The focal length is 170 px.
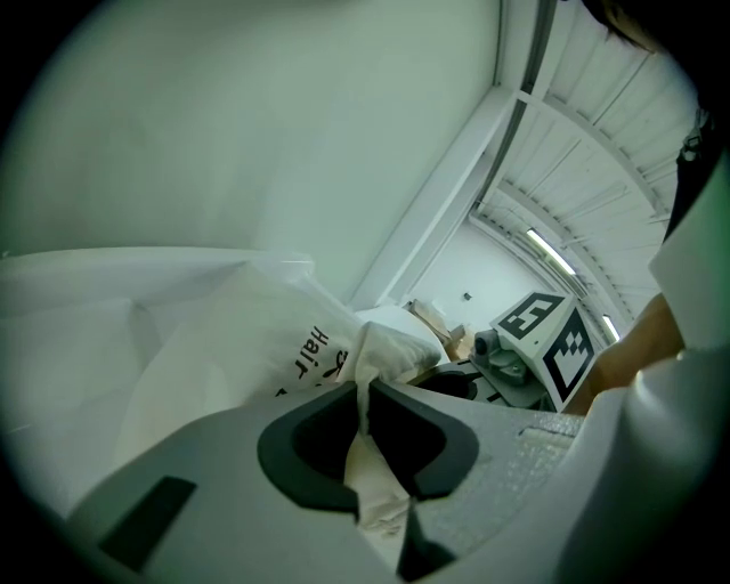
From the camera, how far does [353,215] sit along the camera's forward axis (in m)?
0.604

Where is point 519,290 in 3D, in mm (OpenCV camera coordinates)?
(3827, -77, 3416)

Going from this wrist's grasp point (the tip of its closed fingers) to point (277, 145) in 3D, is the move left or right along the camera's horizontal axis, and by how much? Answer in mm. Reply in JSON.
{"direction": "left", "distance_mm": 170}

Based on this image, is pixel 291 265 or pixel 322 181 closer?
pixel 291 265

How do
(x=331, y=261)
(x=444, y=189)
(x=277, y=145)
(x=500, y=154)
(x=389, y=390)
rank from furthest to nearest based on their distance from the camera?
(x=500, y=154) > (x=444, y=189) > (x=331, y=261) > (x=277, y=145) > (x=389, y=390)

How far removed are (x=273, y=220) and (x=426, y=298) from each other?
4.224 m

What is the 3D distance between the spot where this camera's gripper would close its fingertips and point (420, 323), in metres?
1.631

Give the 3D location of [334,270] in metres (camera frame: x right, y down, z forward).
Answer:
(-0.134, -0.102, 0.767)

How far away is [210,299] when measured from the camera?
170 millimetres

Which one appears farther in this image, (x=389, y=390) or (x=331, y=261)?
(x=331, y=261)

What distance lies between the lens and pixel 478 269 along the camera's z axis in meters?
3.707

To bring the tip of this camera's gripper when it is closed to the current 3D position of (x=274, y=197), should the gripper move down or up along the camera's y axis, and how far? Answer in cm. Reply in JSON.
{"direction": "up", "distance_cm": 25.9}

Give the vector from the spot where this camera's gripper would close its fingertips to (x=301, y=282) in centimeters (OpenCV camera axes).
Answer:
(-12.6, -7.4, 20.4)

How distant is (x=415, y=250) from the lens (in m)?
1.141

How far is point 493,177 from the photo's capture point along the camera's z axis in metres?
2.009

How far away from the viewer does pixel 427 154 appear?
0.728 m

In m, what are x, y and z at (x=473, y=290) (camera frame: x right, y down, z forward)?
(2.672, -0.076, 3.802)

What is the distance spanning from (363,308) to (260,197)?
3.365 feet

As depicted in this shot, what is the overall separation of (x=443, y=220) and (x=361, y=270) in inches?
57.88

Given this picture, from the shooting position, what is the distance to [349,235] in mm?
684

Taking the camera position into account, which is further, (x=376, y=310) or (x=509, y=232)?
(x=509, y=232)

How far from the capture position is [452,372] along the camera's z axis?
0.163m

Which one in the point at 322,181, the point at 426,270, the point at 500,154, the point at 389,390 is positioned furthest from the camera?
the point at 426,270

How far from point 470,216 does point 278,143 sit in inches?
172.60

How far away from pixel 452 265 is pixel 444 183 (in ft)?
11.065

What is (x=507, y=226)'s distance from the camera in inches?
128.15

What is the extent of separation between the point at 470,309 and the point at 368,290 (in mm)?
3755
